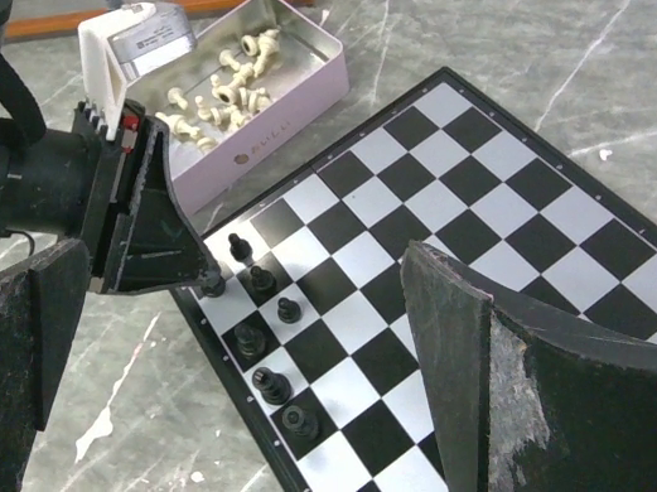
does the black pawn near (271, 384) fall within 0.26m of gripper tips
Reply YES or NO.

YES

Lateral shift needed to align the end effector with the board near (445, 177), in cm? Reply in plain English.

For the fingers to line up with the board near (445, 177), the hand should shift 13.6cm to the right.

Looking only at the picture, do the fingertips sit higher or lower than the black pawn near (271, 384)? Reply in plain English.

In the picture, the fingertips appear higher than the black pawn near (271, 384).

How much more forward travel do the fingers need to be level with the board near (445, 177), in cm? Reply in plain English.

Only counting the approach direction, the board near (445, 177) is forward of the fingertip plane by 17.9cm.

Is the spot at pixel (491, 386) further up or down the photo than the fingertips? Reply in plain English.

In the photo, the spot at pixel (491, 386) appears further down.

